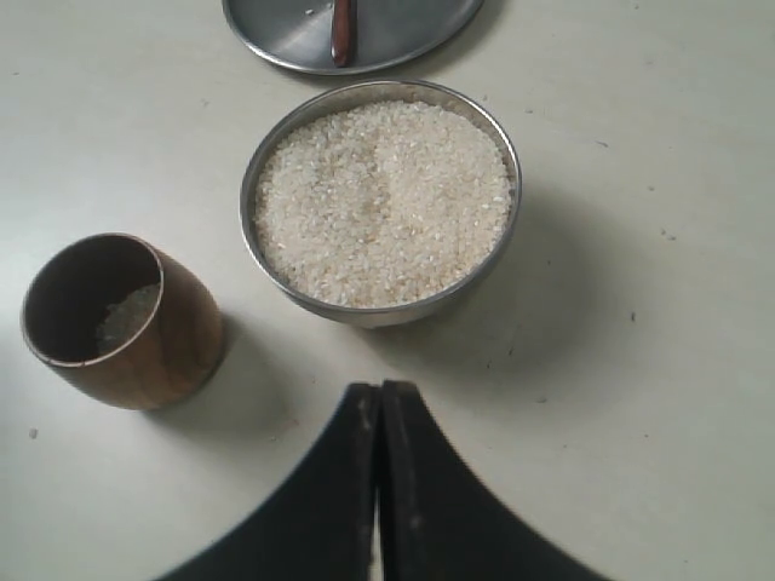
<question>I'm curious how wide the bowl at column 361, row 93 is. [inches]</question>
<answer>5.4 in.</answer>
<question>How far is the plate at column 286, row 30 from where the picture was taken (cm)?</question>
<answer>43.3 cm.</answer>
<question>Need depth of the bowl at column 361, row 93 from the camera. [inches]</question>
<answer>12.8 in.</answer>
